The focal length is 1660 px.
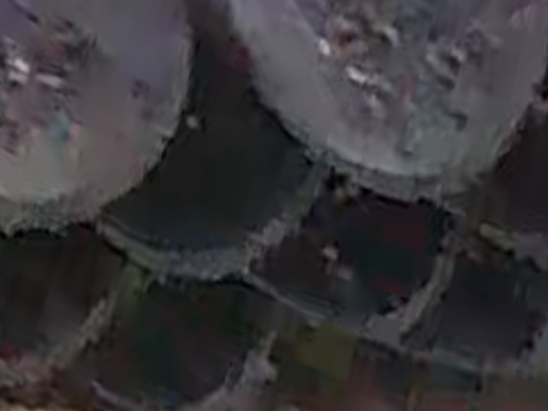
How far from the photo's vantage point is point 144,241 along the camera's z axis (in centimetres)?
48.4

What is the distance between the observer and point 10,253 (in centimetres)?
49.4

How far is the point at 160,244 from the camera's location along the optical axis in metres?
0.495

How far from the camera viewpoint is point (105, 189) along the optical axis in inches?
18.42

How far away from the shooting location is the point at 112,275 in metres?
0.495

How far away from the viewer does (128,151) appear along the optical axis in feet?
1.530

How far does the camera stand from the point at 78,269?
0.494 metres

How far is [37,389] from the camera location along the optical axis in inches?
20.31
